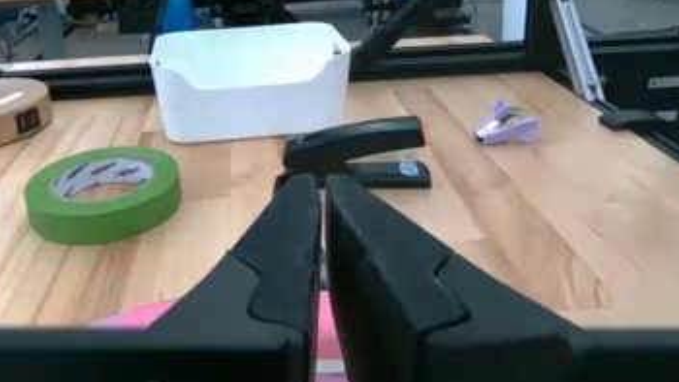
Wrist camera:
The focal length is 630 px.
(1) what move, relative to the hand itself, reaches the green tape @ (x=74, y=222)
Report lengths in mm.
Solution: 149 millimeters to the left / 181 millimeters down / 296 millimeters forward
